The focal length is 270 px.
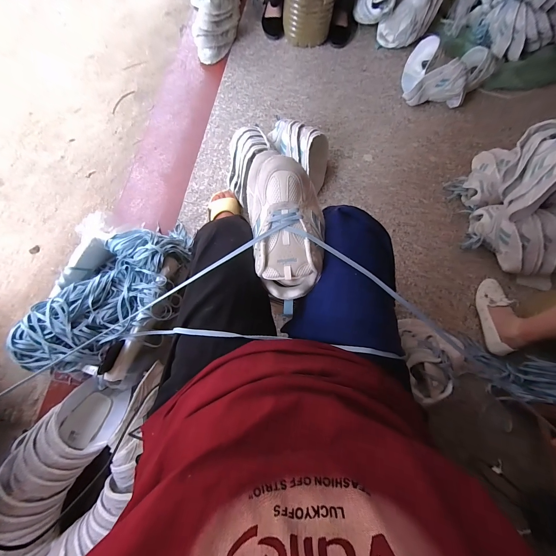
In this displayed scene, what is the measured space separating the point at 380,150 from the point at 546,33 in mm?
856

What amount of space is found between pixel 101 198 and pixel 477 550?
117.2cm

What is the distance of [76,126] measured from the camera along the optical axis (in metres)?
1.04

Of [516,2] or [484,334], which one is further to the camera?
[516,2]

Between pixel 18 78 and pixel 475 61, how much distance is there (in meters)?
1.85

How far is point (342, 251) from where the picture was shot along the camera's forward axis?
0.44 metres

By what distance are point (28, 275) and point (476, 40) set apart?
6.473 feet

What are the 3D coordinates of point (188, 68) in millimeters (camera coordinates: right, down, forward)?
(-353, -831, 1056)

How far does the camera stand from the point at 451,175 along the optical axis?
99.3 cm

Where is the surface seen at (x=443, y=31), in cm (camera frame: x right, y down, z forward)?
(69.9, -104.5, 113.1)

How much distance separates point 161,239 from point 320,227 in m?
0.47

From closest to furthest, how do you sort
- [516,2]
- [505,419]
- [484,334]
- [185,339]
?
[185,339], [505,419], [484,334], [516,2]

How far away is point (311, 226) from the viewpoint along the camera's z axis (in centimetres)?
43.3

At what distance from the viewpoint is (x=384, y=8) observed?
1.01m

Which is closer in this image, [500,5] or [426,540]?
[426,540]

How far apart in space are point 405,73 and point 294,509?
1.44 metres

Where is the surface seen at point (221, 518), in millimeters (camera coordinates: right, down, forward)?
(-39, 167, 185)

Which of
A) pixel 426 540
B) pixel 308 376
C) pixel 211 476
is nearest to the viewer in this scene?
pixel 426 540

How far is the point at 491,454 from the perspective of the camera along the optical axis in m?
0.75

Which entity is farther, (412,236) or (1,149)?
(1,149)

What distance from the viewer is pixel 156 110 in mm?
1022

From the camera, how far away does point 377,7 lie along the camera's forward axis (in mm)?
1004

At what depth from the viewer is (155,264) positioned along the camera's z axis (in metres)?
0.70
